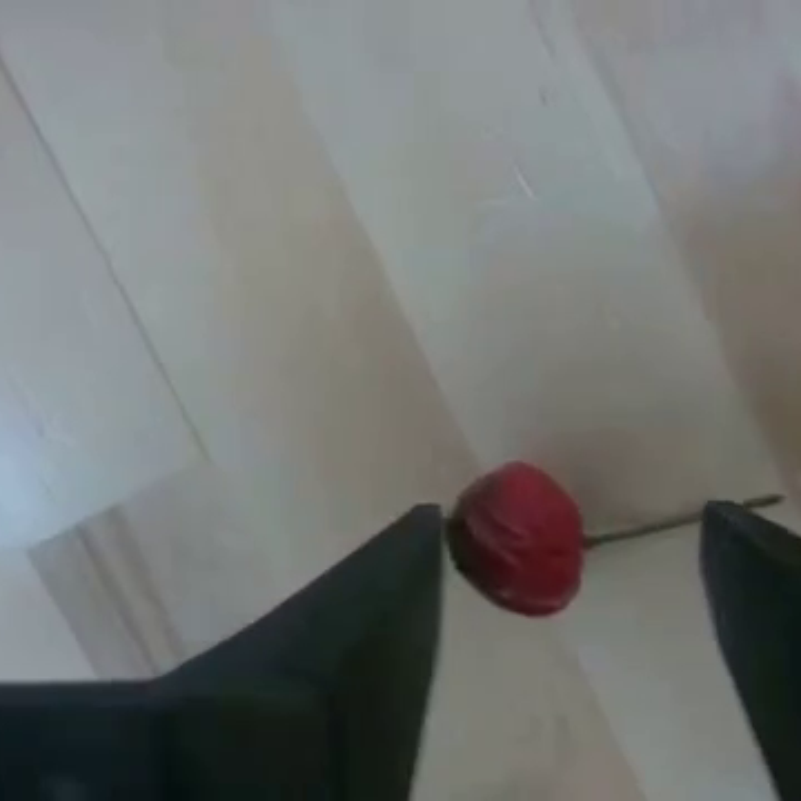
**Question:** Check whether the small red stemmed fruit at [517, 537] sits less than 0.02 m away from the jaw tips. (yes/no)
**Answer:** Yes.

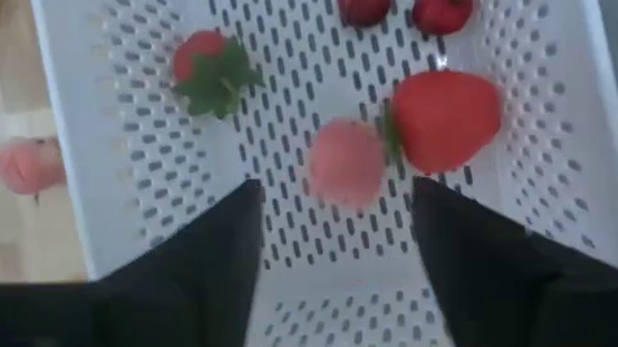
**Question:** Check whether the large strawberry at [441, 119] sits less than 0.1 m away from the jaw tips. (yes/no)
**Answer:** Yes.

